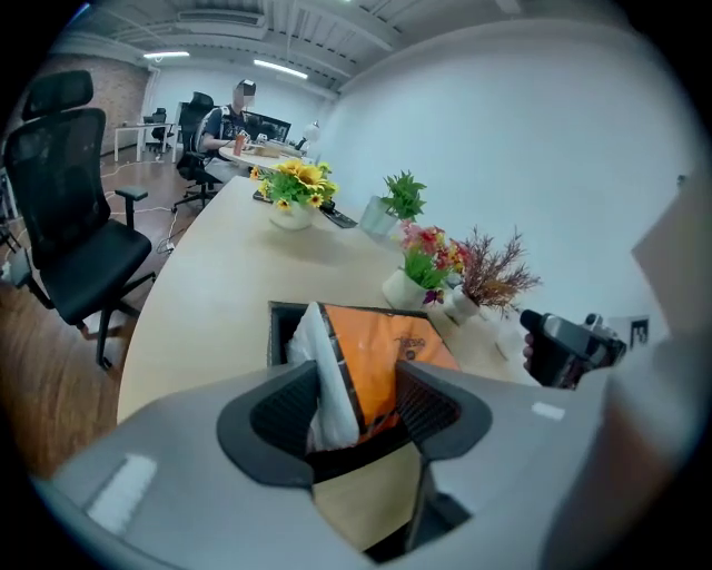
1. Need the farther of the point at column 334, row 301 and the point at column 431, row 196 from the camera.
point at column 431, row 196
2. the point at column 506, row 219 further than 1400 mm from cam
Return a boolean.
false
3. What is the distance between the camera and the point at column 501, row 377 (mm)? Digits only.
339
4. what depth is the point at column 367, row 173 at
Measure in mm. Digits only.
1775
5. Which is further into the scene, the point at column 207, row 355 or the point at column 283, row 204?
point at column 283, row 204
